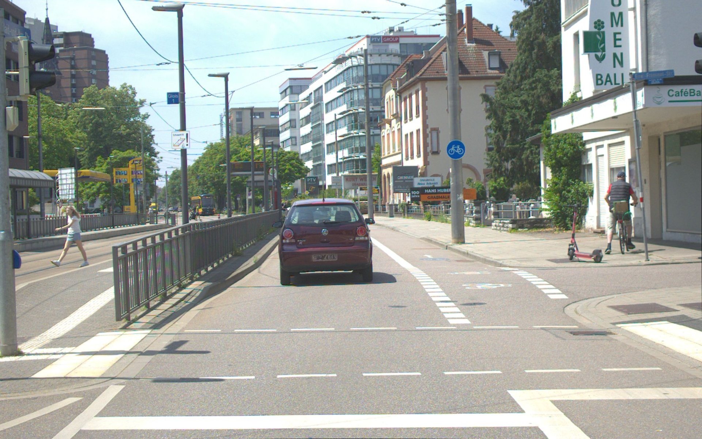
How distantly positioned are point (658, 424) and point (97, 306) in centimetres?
1054

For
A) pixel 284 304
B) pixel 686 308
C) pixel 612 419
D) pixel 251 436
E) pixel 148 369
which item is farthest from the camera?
pixel 284 304

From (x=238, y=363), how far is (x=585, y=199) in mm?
31068

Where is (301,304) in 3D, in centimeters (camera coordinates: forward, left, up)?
(1802, 69, -127)

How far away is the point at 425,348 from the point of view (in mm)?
12842

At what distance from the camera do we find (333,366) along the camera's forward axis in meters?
11.5

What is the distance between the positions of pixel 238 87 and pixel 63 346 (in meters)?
19.7

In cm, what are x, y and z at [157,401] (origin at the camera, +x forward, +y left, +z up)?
(959, 146, -142)

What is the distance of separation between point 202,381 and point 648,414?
12.4ft

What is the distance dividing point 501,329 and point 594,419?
593 centimetres

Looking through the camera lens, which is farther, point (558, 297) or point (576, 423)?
point (558, 297)

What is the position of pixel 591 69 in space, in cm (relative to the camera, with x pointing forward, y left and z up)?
(4234, -820, 488)

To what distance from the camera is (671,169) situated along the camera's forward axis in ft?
109

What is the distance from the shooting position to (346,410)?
9.07 m

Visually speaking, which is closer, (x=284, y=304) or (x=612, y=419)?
(x=612, y=419)

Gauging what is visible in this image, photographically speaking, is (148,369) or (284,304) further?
(284,304)

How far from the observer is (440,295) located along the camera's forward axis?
19008 millimetres

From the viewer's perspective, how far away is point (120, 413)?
355 inches

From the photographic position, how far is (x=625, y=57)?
112 feet

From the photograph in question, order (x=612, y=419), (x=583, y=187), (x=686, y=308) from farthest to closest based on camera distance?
(x=583, y=187), (x=686, y=308), (x=612, y=419)

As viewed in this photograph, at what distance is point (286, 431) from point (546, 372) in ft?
11.2

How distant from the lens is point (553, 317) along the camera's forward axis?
623 inches

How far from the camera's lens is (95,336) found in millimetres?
14306
